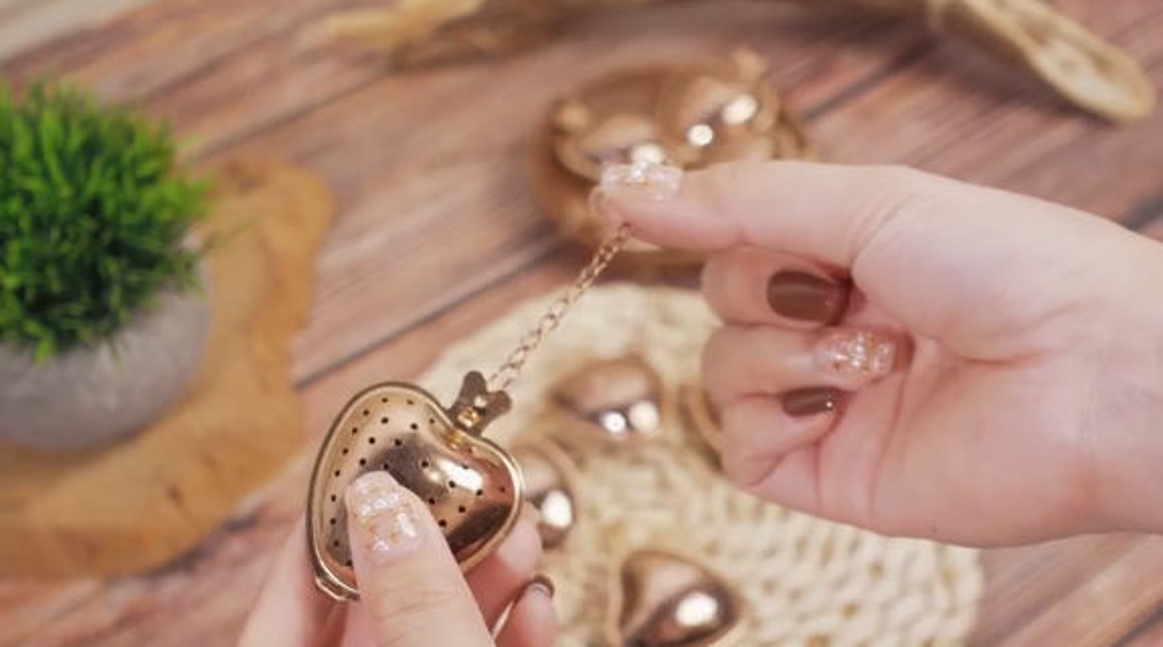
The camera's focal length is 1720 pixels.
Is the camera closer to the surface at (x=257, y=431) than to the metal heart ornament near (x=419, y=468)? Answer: No
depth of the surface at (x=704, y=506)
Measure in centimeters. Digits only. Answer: 41.7
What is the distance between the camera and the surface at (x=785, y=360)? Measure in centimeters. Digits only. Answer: 39.2
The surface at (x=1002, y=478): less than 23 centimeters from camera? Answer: No
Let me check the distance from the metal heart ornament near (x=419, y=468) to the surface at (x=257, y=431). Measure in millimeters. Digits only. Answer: 98
